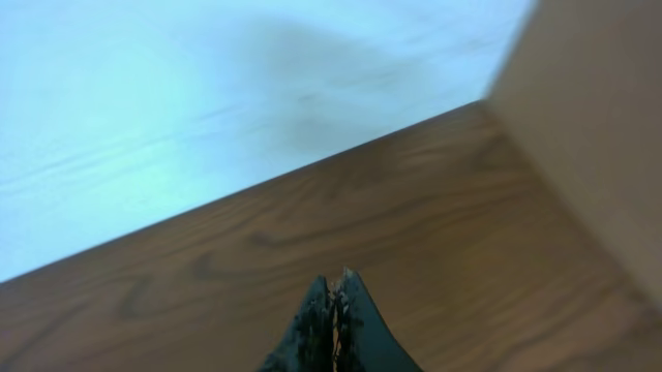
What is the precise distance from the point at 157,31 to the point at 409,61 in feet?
0.820

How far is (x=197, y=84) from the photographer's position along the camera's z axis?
279mm

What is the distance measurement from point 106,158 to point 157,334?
8.00 inches

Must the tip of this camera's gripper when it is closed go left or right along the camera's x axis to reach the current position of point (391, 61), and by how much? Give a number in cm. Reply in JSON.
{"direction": "right", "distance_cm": 6.8}

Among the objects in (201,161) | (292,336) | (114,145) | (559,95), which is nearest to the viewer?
(292,336)

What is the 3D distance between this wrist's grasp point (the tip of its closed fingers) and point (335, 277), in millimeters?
312

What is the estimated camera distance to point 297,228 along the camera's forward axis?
0.427m

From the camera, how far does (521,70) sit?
0.426 metres

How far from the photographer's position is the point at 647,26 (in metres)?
0.287

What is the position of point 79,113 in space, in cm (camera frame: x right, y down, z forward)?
(-19.1, -5.5, 25.5)

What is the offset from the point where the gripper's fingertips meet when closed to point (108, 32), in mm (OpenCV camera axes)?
(-143, -134, 122)

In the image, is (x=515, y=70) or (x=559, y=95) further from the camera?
(x=515, y=70)

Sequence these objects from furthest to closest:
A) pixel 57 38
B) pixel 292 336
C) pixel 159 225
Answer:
1. pixel 159 225
2. pixel 57 38
3. pixel 292 336

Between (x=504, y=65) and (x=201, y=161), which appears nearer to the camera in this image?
(x=201, y=161)

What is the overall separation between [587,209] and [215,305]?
0.465 meters

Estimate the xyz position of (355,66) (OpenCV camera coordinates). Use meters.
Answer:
(0.028, -0.119, 0.339)

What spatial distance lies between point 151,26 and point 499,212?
42.4 centimetres

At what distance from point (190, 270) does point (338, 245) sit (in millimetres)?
182

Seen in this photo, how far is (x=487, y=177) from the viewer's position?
458mm

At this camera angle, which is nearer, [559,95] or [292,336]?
[292,336]

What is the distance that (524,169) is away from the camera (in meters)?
0.462

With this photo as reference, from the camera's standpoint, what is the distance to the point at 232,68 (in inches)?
11.04

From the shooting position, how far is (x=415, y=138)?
487 mm

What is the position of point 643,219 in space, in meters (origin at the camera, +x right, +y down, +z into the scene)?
(0.335, 0.037, 0.352)

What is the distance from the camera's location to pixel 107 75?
0.240 meters

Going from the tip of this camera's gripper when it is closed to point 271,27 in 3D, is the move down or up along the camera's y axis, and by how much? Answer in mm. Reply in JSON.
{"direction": "up", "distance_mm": 158}

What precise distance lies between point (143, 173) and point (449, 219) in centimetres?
36.0
